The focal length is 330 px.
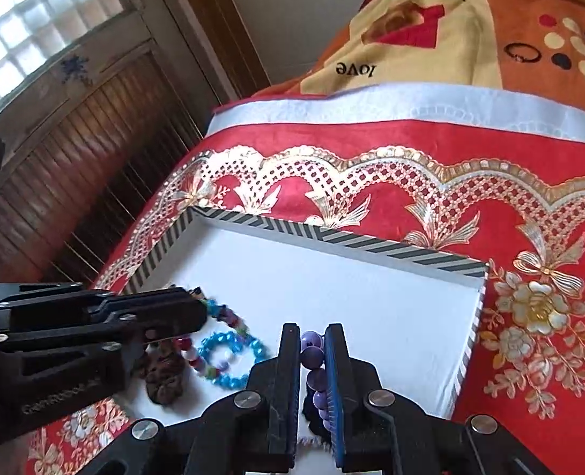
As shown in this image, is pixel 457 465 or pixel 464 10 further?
pixel 464 10

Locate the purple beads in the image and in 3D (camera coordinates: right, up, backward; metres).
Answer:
[312, 352], at (0.007, -0.042, -0.115)

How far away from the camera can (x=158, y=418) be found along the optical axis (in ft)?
0.826

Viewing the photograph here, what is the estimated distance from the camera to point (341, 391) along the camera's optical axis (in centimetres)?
8.2

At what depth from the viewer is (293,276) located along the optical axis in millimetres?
307

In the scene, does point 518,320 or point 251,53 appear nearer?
point 518,320

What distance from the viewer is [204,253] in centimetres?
37.3

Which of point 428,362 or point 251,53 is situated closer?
point 428,362

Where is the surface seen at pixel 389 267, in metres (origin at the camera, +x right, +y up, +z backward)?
(0.083, -0.025, -0.276)

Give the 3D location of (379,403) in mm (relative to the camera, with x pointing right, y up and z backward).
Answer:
(22, -43, -75)

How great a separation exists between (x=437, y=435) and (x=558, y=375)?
0.629 ft

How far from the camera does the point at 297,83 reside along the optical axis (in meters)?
0.429

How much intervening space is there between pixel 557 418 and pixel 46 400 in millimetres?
279

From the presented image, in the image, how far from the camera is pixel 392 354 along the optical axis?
22.7cm

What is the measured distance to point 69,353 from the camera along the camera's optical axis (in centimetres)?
9.0

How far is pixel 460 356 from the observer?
0.657 feet

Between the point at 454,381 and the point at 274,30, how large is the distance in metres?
0.771

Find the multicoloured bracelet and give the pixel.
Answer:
[224, 316]

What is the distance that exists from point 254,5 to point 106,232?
23.38 inches
